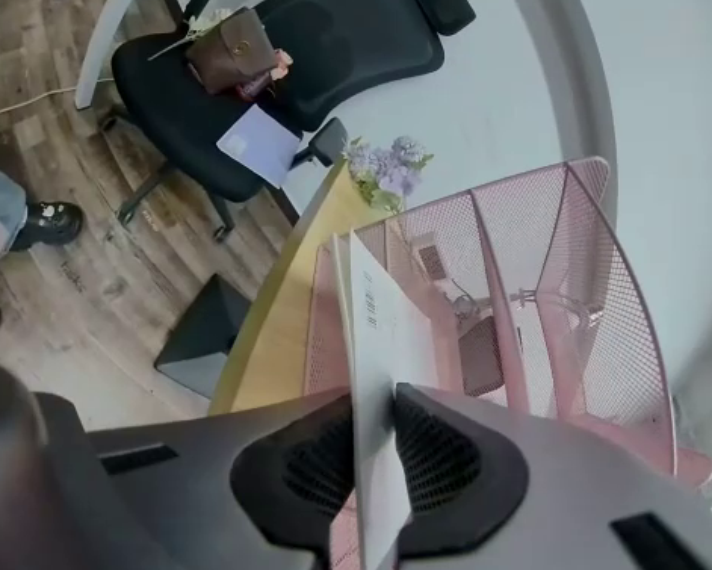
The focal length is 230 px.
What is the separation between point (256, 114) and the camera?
53.7 cm

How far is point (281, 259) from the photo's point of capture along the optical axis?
0.216m

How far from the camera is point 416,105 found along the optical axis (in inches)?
26.87

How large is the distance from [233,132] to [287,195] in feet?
2.117

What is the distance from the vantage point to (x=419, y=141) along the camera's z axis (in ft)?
2.531

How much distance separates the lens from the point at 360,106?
29.03 inches

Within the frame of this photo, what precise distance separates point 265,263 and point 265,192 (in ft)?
1.243

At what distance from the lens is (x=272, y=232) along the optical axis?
1110 millimetres

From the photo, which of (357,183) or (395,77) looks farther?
(395,77)

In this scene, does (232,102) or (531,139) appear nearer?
(232,102)

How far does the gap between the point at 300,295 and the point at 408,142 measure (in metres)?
0.305

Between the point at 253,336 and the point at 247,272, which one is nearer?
the point at 253,336

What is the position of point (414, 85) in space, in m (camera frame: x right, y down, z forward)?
(0.198, -0.725, 0.635)

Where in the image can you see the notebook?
(375, 340)

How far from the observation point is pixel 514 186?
0.467 feet

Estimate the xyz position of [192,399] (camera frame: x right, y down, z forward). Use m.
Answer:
(-0.541, 0.379, 0.633)

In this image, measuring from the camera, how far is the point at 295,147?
2.078 feet

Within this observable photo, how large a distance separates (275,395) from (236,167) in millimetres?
536
